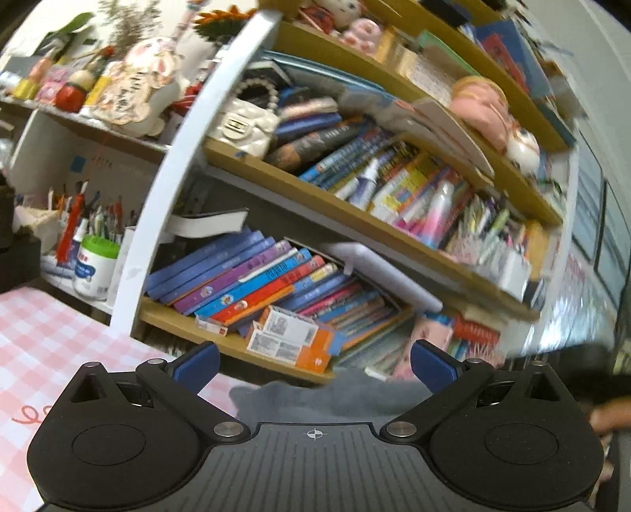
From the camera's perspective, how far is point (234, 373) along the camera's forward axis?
1.579ft

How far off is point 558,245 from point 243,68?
92.6 cm

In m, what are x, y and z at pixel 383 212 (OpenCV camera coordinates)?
(0.133, -0.119, 0.571)

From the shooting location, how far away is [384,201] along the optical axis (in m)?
0.571

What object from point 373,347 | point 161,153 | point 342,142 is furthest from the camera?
point 373,347

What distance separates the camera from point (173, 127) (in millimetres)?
439

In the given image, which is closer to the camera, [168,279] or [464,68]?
[168,279]

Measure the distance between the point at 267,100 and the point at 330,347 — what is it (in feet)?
1.477

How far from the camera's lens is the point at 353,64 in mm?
458

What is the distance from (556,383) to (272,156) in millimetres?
515

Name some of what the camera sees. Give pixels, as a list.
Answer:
- soft grey knit garment [316,394]
- pink checked worktop [43,335]

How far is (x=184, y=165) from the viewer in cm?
38.3

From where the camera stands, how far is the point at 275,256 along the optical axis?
528mm

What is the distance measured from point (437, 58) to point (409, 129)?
0.280 metres

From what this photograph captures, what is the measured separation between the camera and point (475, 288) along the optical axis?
24.47 inches

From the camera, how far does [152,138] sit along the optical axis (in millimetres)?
422

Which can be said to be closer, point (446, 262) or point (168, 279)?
point (168, 279)

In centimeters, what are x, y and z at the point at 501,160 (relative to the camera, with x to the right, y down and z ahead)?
(42.9, -25.8, 55.2)
